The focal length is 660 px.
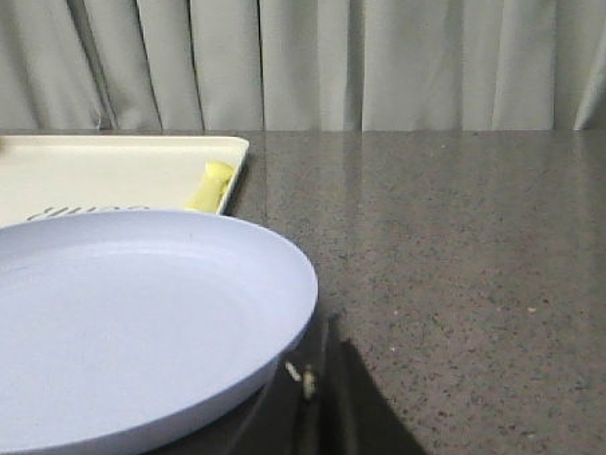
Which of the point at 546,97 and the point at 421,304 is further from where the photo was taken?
the point at 546,97

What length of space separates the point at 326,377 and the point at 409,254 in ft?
1.115

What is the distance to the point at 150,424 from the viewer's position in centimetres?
22.5

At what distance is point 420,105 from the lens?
2.447ft

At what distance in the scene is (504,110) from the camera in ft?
2.414

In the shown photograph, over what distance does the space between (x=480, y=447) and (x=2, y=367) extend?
0.716ft

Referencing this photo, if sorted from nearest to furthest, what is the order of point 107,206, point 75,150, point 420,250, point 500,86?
point 420,250, point 107,206, point 75,150, point 500,86

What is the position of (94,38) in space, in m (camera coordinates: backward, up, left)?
(-0.739, 0.211, 0.233)

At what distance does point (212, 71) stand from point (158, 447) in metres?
0.577

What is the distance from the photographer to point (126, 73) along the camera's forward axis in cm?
75.0

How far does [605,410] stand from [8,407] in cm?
25.1

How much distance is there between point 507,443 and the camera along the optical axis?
0.261 meters

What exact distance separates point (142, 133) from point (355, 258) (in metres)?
0.414

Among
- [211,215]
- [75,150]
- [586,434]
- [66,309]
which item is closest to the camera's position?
[586,434]

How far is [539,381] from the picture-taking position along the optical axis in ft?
0.978

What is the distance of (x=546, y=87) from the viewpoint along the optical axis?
72.6cm

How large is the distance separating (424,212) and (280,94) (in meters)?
0.310

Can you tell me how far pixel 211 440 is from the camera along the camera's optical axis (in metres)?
0.265

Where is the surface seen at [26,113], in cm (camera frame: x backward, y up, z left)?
(-78.1, 13.4, 32.5)

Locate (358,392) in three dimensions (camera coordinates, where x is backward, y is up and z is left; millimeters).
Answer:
(-95, -24, -8)

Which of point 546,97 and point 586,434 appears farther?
point 546,97

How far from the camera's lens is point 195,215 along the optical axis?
0.413 m
